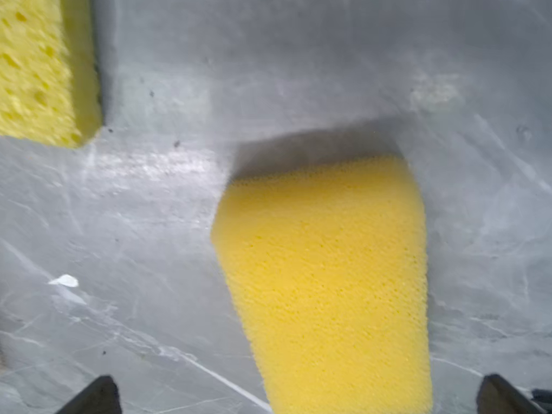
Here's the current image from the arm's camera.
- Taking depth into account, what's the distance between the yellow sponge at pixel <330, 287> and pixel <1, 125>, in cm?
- It's about 11.8 cm.
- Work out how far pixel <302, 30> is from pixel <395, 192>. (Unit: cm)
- Estimated: 5.6 cm.
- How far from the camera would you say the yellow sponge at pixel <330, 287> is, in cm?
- Maybe 13.2 cm.
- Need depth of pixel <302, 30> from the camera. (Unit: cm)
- 11.1 cm, roughly.
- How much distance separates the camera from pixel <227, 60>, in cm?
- That's 11.8 cm.
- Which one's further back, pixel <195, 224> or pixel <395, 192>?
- Pixel <195, 224> lies farther out.
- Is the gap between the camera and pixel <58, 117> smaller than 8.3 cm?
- No
